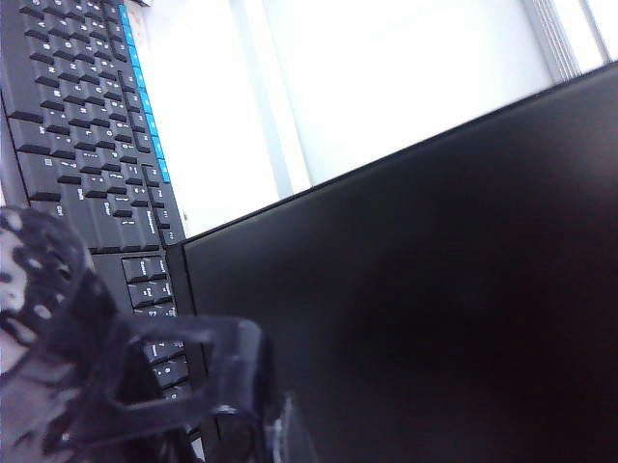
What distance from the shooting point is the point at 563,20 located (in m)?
0.36

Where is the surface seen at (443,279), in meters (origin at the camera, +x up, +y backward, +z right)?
(-0.023, -0.202, 0.059)

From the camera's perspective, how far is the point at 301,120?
461mm

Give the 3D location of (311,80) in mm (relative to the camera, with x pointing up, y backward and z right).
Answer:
(155, -456, -3)

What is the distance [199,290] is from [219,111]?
289 mm

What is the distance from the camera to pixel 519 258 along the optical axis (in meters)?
0.19

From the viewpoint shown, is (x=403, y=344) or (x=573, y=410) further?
(x=403, y=344)

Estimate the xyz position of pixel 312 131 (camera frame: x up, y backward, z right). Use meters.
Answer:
(0.102, -0.455, -0.002)

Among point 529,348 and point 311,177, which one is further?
point 311,177

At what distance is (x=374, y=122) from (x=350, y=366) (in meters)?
0.27

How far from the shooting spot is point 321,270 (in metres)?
0.23

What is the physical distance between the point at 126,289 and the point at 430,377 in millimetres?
229

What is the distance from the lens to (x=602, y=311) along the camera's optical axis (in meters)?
0.17

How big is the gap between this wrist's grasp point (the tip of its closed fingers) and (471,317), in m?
0.13

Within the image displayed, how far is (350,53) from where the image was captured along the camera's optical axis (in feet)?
1.44

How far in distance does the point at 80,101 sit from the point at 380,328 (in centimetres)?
29.9

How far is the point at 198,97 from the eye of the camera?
51.6 centimetres

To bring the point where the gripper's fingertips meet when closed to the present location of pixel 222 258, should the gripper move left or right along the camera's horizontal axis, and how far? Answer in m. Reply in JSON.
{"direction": "left", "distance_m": 0.046}

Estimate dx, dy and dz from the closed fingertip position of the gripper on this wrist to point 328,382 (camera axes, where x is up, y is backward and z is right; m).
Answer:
(-0.042, -0.133, 0.016)

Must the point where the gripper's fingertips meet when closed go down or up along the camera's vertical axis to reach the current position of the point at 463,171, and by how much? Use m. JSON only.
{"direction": "up", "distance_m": 0.064}

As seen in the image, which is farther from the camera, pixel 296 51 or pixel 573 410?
pixel 296 51

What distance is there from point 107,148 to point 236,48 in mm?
204

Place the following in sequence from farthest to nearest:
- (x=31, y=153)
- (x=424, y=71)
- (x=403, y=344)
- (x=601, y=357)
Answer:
(x=424, y=71) → (x=31, y=153) → (x=403, y=344) → (x=601, y=357)

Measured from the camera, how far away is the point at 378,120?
425 mm

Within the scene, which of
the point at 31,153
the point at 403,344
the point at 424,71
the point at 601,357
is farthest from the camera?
the point at 424,71

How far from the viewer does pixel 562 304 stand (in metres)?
0.18

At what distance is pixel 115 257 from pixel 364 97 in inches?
10.56
